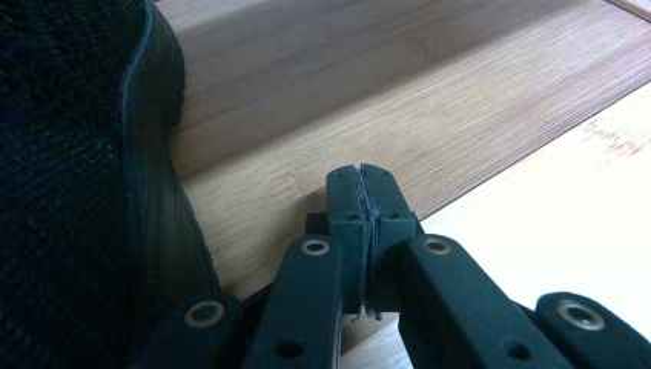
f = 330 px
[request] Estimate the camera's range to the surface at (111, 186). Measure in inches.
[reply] 3.4
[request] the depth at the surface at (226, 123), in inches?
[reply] 5.6
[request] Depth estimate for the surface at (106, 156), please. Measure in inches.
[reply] 3.5
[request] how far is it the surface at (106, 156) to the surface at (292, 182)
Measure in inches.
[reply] 2.4
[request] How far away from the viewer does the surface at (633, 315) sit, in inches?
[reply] 3.9
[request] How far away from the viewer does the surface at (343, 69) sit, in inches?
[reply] 6.3
